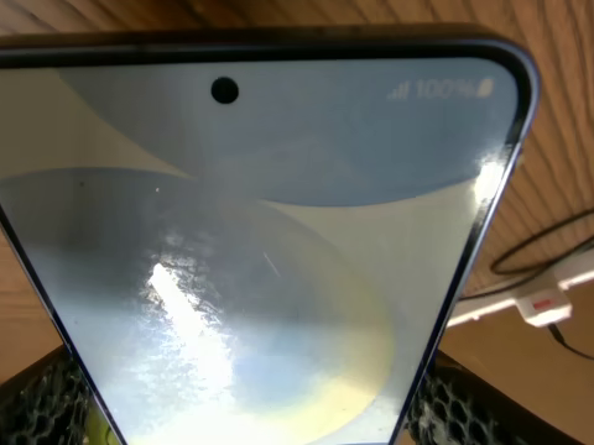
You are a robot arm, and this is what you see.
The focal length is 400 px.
sensor-to-spot at [486, 265] distance: 410 mm
camera depth of the spot at [566, 203]: 294 mm
camera range to the spot at [196, 240]: 64 mm
the spot at [94, 199] camera range: 59 mm
the spot at [253, 393] range from camera: 89 mm
the spot at [30, 194] depth value: 58 mm
the spot at [104, 231] z distance from camera: 62 mm
d(the spot at [94, 199], the spot at [486, 265]): 414 mm
